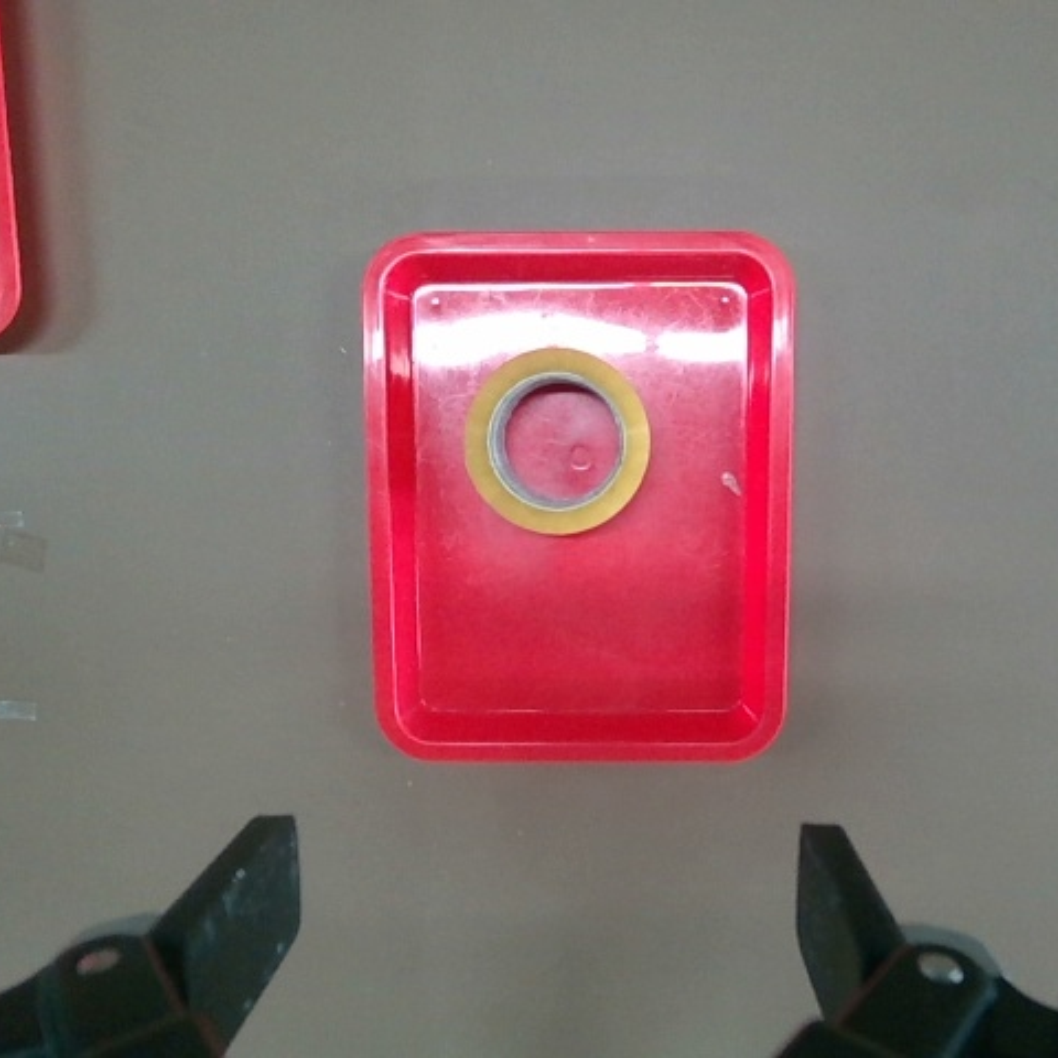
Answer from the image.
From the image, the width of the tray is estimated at 10.4 in.
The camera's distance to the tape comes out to 22.0 in.
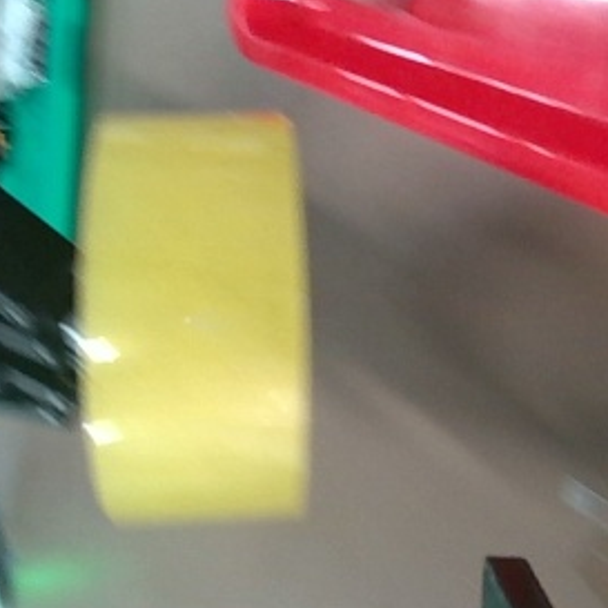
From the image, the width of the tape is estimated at 2.1 in.
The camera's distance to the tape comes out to 8.0 in.
